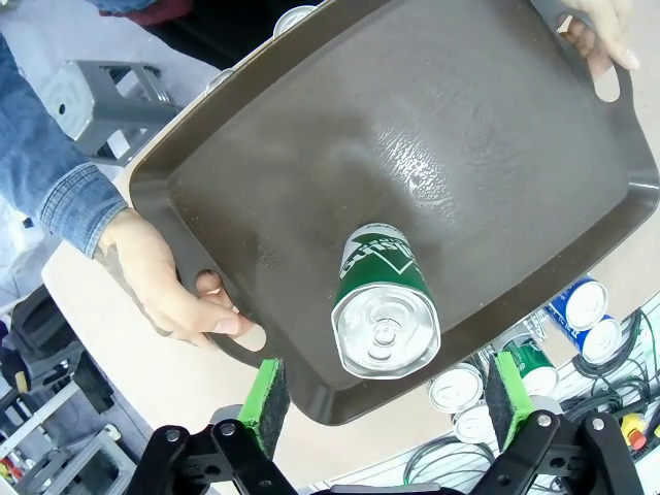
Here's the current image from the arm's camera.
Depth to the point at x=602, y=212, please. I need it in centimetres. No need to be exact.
28 cm
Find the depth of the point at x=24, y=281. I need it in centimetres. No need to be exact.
168 cm
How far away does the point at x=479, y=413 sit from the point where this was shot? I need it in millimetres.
331 mm
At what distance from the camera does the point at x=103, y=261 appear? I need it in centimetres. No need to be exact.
24 cm
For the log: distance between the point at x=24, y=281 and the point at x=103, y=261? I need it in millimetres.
2173 mm
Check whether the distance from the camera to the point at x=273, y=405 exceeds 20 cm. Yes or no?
no
